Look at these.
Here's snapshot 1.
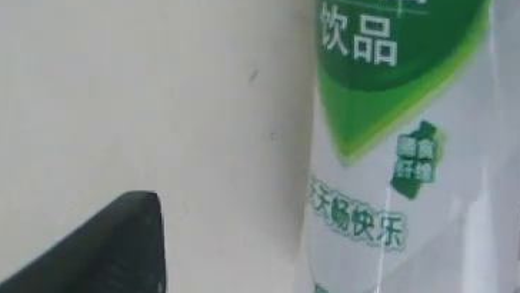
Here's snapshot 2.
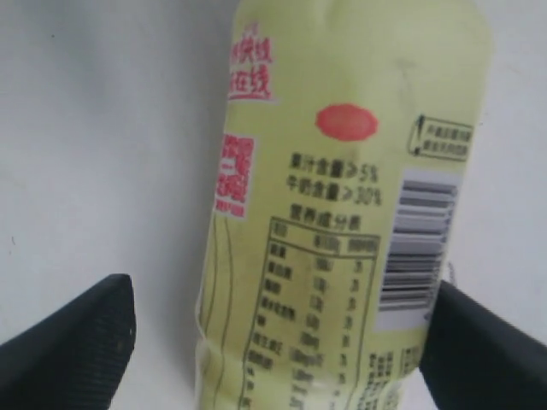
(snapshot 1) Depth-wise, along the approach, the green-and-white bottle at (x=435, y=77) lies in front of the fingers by 2.4 centimetres.
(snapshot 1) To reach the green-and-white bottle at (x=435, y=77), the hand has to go right.
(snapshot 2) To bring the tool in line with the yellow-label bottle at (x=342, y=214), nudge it right.
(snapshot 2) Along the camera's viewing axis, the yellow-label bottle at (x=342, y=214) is 8.5 centimetres out.
